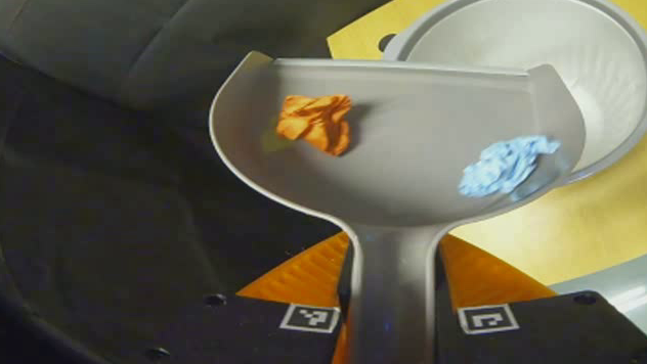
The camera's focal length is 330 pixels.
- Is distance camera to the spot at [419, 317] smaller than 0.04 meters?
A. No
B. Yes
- A
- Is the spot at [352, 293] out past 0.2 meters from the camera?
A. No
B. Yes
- A
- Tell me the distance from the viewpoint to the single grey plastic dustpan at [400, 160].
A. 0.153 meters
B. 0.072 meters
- A
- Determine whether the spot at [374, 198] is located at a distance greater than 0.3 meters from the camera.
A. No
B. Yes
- A
